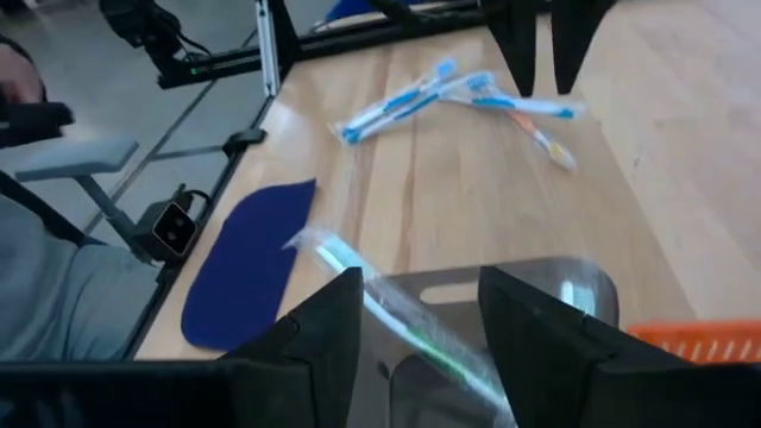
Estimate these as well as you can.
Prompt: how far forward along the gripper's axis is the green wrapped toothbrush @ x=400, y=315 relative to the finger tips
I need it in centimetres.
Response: Approximately 8 centimetres

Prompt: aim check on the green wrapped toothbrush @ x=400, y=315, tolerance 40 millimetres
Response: No

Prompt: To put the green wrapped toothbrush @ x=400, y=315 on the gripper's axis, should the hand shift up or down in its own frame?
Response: Down

